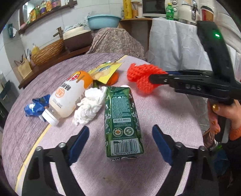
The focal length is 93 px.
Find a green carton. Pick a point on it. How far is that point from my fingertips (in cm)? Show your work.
Where the fingertips would meet: at (120, 125), depth ≈ 13.1 cm
Green carton: at (122, 120), depth ≈ 11.4 cm
Ahead = object depth - fingertip depth = 11.4 - 13.1 = -1.7 cm
Right of the fingertips ≈ 0.2 cm
Down from the fingertips ≈ -1.0 cm
Total distance = √(ahead² + right² + down²) = √((-1.7)² + 0.2² + (-1.0)²) = 2.0 cm
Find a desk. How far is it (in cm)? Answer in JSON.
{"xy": [158, 108], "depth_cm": 18.3}
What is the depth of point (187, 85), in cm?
8.6
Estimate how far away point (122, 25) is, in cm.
93.2
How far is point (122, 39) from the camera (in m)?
0.686
